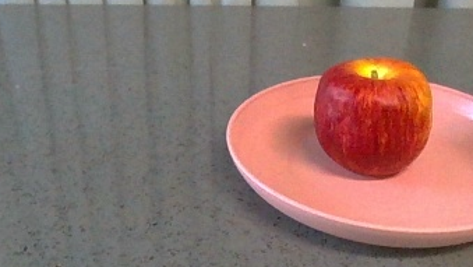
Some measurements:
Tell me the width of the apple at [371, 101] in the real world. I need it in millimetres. The apple at [371, 101]: about 68 mm.
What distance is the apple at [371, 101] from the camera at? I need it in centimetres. I'd say 30.9 cm.
